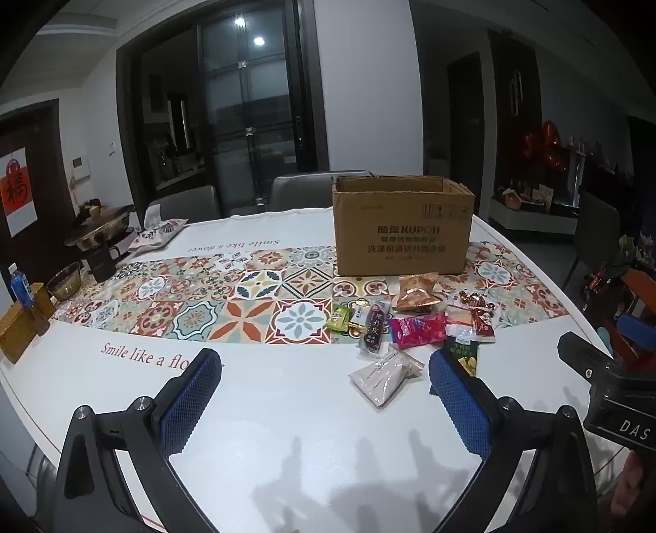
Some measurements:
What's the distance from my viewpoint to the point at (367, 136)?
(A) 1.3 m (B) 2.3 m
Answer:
A
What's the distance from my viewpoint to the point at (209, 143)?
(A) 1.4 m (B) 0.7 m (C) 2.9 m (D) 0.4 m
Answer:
A
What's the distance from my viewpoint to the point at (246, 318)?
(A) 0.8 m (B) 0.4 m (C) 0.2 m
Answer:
B
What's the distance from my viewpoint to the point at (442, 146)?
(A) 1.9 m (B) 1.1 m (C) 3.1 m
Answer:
C
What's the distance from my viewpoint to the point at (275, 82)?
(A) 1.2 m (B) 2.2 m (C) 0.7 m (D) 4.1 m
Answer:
A
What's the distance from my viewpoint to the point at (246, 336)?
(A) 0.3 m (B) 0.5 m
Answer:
A
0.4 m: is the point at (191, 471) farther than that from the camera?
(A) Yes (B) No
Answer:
B
